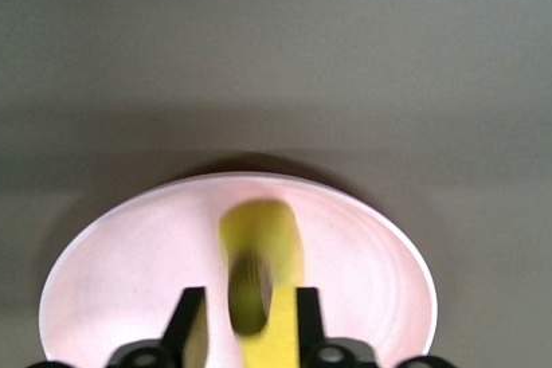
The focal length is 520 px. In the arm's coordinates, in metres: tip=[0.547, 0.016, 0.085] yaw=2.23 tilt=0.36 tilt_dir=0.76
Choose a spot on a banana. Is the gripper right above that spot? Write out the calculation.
Banana: pixel (263, 265)
Going straight down, the gripper lands at: (251, 302)
Error right in the picture ≈ 0.005 m
Error up in the picture ≈ 0.000 m
Picture right, in the arm's axes = (cos(yaw), sin(yaw)) = (cos(2.23), sin(2.23)) = (-0.612, 0.790)
Picture up, in the arm's axes = (-sin(yaw), cos(yaw)) = (-0.790, -0.612)
Move = error right × picture right + error up × picture up = 0.005 × (-0.612, 0.790) + 0.000 × (-0.790, -0.612) = (-0.003, 0.004) m
Goal = tip + move = (0.547, 0.016) + (-0.003, 0.004) = (0.544, 0.020) m
Distance to move = √((-0.003)² + 0.004²) = 0.005 m
Lined up (within 0.02 m)? 0.005 < 0.02, so yes
